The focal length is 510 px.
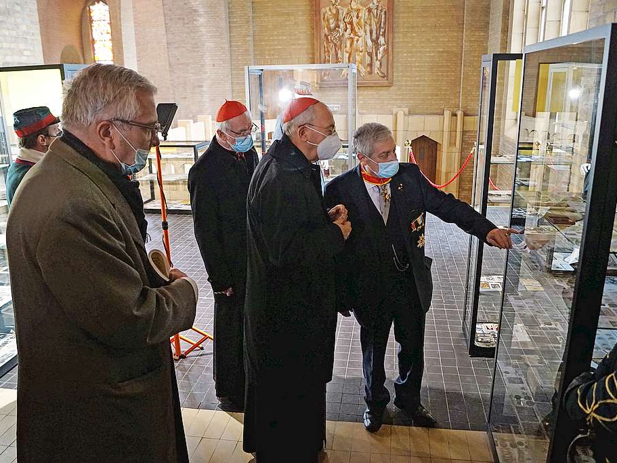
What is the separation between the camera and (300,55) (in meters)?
12.7

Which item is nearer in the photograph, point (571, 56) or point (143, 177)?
point (571, 56)

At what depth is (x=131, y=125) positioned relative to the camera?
5.38ft

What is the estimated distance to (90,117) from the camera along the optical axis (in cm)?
159

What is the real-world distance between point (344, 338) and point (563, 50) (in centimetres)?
312

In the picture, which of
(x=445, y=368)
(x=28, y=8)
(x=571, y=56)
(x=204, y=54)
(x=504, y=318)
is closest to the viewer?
(x=571, y=56)

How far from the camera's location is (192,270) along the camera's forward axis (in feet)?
21.2

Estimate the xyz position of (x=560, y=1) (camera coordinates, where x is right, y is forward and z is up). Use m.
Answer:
(3.41, 6.92, 3.11)

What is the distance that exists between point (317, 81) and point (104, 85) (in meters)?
10.7

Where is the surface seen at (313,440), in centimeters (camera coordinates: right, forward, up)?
(2, 268, -110)

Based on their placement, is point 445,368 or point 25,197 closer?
point 25,197

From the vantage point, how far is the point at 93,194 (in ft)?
5.03

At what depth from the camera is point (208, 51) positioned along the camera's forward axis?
1296 centimetres

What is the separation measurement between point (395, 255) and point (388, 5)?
34.7ft

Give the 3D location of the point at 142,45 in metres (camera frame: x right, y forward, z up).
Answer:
(-4.67, 14.30, 5.24)

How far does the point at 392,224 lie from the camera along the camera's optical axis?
117 inches

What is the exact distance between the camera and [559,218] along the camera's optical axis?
2223mm

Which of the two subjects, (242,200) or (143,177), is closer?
(242,200)

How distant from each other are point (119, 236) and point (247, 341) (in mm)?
1188

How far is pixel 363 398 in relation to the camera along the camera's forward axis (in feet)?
11.9

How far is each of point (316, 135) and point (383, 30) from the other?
10.7 m

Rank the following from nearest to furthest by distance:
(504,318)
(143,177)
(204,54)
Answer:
(504,318), (143,177), (204,54)

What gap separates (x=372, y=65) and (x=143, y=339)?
38.6 feet
